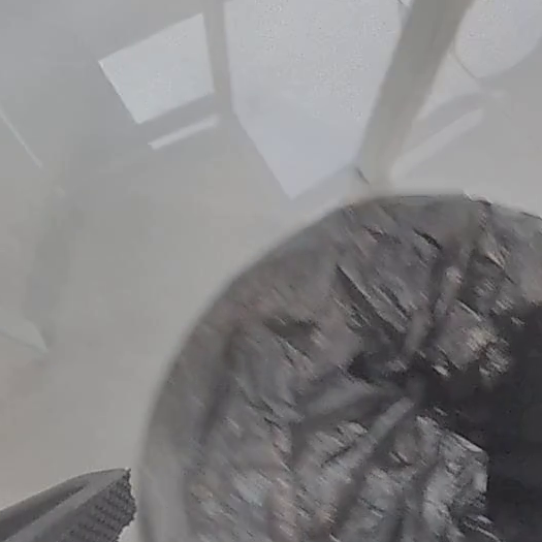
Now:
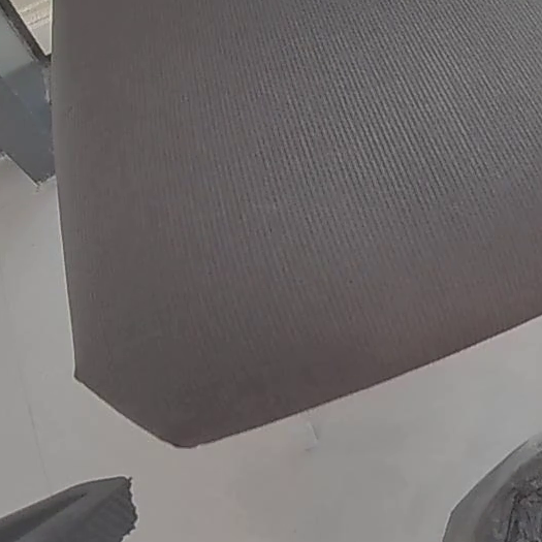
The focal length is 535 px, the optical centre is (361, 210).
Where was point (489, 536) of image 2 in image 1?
[177, 402]
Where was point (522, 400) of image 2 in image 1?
hidden
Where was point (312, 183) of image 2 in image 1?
out of view
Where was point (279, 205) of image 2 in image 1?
out of view
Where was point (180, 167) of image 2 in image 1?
out of view
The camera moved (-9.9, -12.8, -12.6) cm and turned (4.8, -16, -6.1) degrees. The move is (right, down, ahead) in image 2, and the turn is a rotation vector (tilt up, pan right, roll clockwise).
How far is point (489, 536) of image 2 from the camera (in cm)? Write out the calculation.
Same point in image 1: (177, 402)
Lens distortion: too large to triangulate
Depth by eye: about 29.3 cm
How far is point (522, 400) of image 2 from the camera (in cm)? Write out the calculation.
Same point in image 1: hidden, so can't triangulate
Depth by eye: about 55.8 cm
